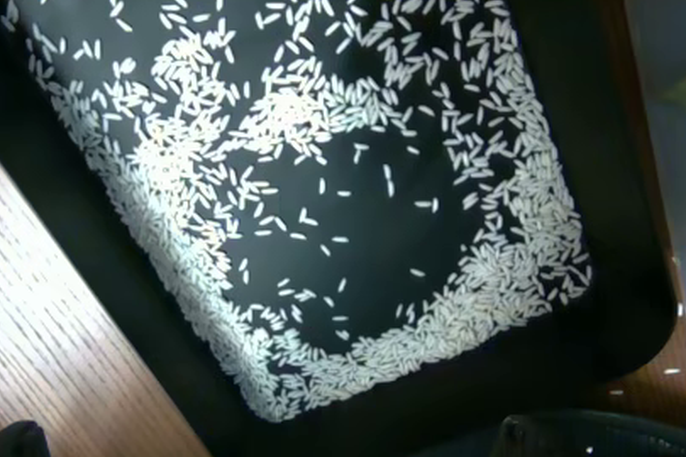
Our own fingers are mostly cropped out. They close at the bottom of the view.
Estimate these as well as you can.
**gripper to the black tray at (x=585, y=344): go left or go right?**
Right for the black tray at (x=585, y=344).

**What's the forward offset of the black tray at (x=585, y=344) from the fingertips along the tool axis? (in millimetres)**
Something like 117 mm.

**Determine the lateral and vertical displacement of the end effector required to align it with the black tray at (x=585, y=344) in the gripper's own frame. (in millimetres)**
It's 130 mm to the right and 62 mm down in the gripper's frame.

